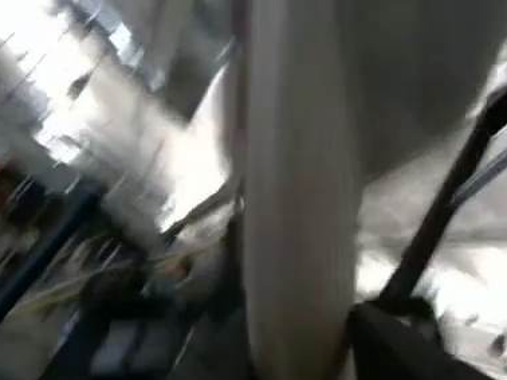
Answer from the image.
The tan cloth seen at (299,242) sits 3.4 centimeters from the gripper's fingertips.
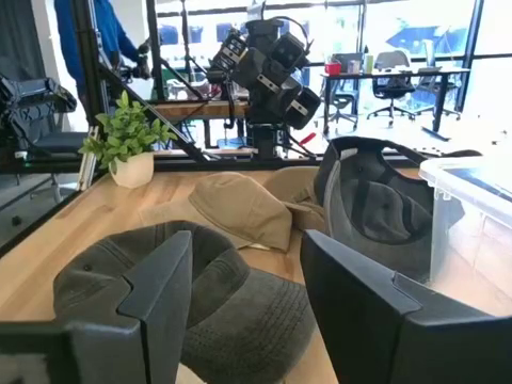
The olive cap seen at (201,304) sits 20.7 centimeters from the gripper's fingertips.
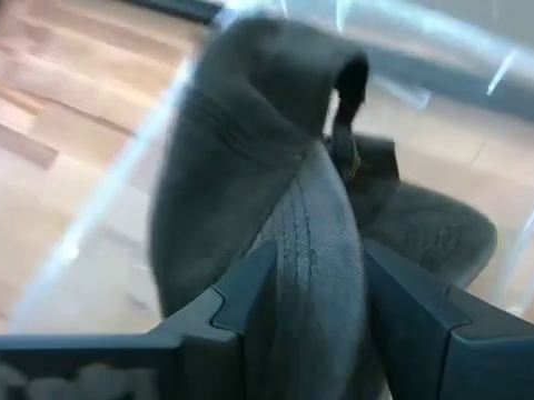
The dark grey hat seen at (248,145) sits 6.5 centimeters from the gripper's fingertips.
